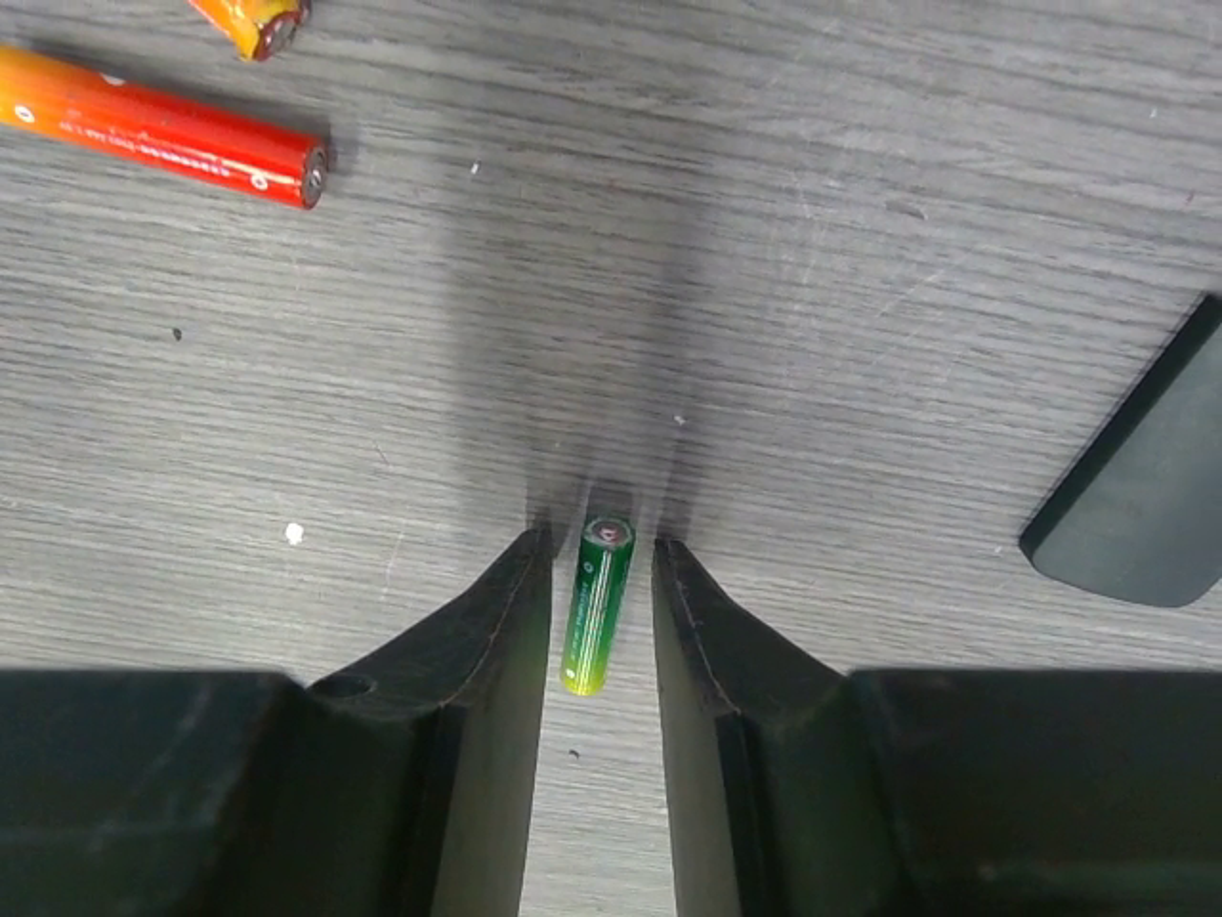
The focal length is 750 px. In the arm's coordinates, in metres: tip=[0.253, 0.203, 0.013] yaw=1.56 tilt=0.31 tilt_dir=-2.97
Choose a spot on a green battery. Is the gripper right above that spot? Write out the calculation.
Green battery: at (608, 539)
Where the gripper would land: (599, 548)
Error right in the picture ~ 0.002 m
Error up in the picture ~ 0.005 m
Picture right, in the arm's axes = (cos(yaw), sin(yaw)) = (cos(1.56), sin(1.56)) = (0.011, 1.000)
Picture up, in the arm's axes = (-sin(yaw), cos(yaw)) = (-1.000, 0.011)
Move = error right * picture right + error up * picture up = 0.002 * (0.011, 1.000) + 0.005 * (-1.000, 0.011) = (-0.005, 0.002) m
Target = tip + move = (0.253, 0.203) + (-0.005, 0.002) = (0.248, 0.205) m
Length of the move = sqrt((-0.005)**2 + 0.002**2) = 0.005 m
Lined up (within 0.02 m)? 0.005 < 0.02, so yes
